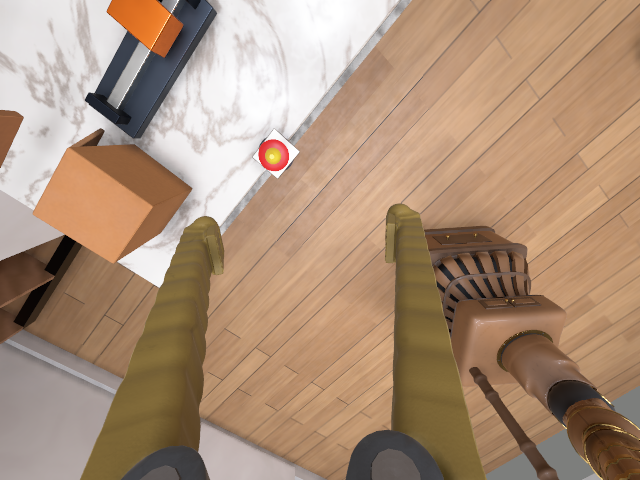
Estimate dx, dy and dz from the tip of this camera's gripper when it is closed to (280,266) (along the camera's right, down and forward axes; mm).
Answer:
(-230, 171, 1392)

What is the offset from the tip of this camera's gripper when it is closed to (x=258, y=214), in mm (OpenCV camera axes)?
(-336, -138, 1266)

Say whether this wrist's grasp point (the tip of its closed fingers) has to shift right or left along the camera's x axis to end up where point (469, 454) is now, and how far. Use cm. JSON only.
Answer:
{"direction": "right", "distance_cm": 4.5}

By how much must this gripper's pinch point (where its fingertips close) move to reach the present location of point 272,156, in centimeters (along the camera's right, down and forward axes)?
(-6.8, -13.6, 22.0)

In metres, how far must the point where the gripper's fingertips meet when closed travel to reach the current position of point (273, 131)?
0.332

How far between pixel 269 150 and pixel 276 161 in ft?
0.071

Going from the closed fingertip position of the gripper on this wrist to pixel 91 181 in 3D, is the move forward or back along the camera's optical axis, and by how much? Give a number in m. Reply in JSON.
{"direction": "forward", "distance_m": 0.150}

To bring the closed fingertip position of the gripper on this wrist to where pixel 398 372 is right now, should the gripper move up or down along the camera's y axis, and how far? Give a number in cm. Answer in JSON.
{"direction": "down", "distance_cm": 4.6}

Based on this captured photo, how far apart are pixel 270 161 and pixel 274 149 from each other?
0.022 metres

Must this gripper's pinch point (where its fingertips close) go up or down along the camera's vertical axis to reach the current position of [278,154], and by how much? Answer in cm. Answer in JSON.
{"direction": "up", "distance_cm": 14.2}

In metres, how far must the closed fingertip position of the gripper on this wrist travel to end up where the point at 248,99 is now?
0.373

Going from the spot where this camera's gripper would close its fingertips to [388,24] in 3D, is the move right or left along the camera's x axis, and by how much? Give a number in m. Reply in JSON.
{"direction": "right", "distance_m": 0.142}

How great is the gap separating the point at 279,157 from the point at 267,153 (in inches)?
0.85

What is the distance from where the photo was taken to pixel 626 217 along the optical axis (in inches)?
62.41

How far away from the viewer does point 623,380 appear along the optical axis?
2104 millimetres

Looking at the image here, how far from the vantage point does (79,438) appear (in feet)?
5.190

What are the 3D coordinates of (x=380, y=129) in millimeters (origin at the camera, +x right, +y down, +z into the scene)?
(312, -569, 1356)

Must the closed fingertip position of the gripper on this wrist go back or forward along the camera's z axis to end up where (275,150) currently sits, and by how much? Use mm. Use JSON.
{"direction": "forward", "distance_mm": 226}

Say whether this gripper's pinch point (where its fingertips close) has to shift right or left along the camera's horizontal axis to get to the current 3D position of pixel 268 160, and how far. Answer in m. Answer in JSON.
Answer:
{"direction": "left", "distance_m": 0.077}

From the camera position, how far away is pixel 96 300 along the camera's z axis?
5.471 ft
